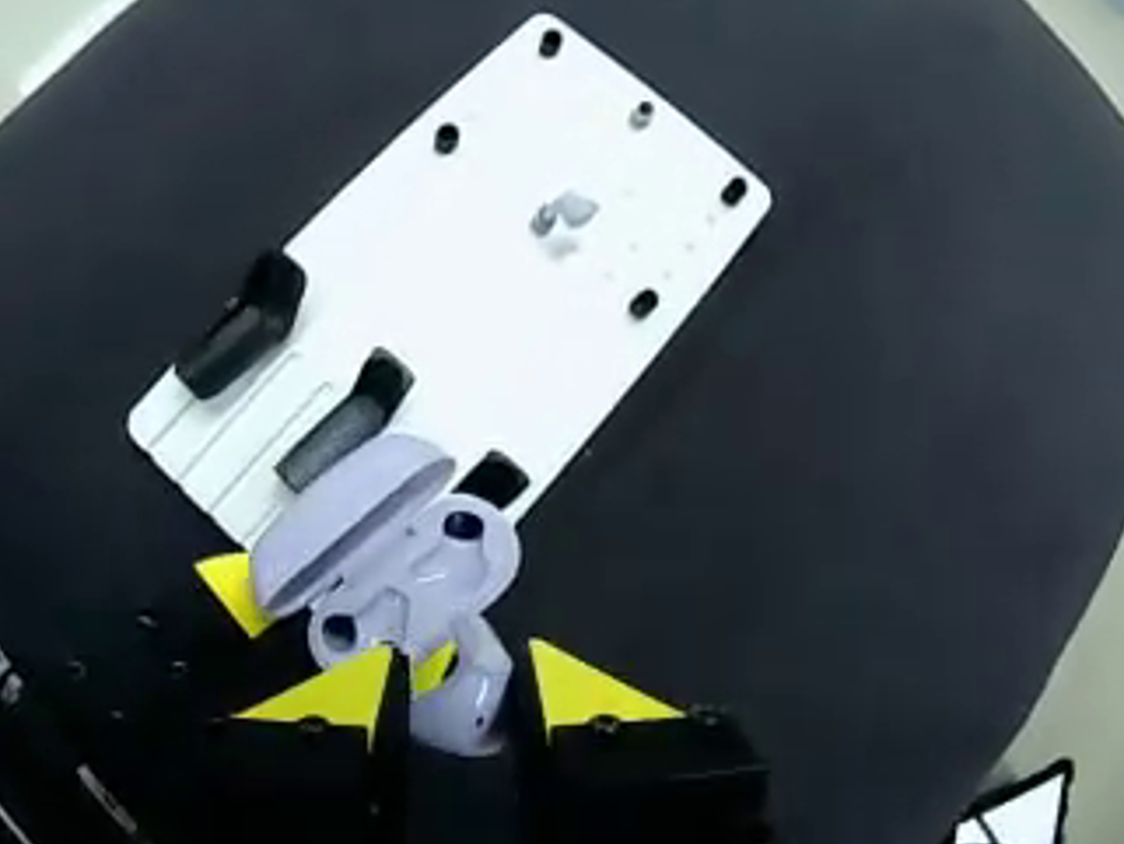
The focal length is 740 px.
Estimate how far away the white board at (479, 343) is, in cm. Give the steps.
True span ~ 15.8 cm
Opposite edges: (331, 203), (583, 441)
Span in the image = sqrt((583 - 331)**2 + (441 - 203)**2) = 347 px
Depth = focal length * true span / span in the image = 740 * 15.8 / 347 = 33.7 cm
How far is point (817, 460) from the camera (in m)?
0.335
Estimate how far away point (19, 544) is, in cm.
29.3
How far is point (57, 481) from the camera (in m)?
0.300
